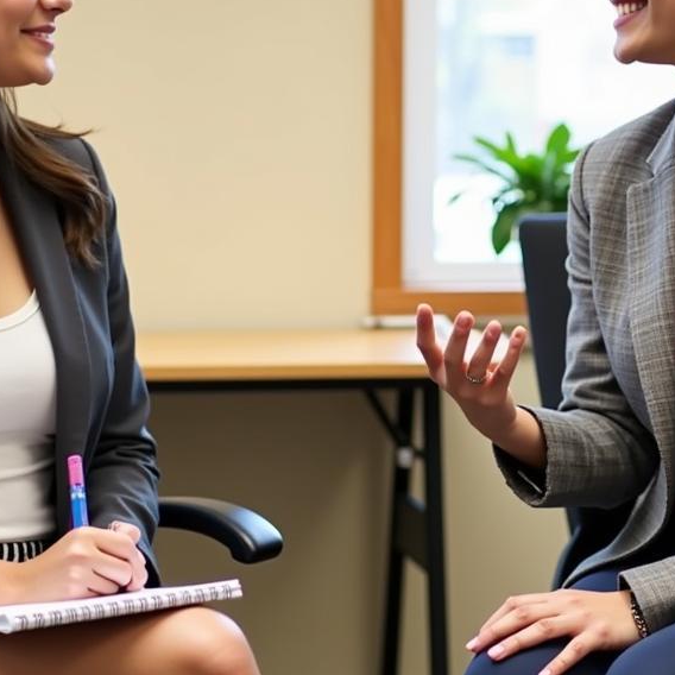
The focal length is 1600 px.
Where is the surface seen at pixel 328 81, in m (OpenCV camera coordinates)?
(-0.02, -0.49, 3.06)

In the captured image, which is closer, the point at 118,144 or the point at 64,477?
the point at 64,477

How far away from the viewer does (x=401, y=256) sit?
311 centimetres

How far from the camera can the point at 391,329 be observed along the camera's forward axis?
3.09 meters

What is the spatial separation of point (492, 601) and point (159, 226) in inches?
39.2

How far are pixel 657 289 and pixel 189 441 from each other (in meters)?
1.54

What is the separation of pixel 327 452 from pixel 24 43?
1.55m

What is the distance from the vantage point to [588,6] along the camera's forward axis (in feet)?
10.5

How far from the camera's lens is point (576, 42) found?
320 cm

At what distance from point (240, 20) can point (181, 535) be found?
1.00 meters

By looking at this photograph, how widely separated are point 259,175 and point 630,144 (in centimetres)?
131

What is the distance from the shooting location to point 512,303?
314cm

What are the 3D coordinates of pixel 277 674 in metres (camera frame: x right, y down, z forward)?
(-0.12, 0.67, 3.17)

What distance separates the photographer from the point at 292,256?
309cm

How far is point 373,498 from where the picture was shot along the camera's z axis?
10.3 ft

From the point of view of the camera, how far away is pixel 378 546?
3.16m

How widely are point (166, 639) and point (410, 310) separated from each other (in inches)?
67.8

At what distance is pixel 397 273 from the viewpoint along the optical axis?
10.2 ft

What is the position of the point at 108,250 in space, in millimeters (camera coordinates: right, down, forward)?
(-265, -101, 1853)

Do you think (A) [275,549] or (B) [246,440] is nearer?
(A) [275,549]
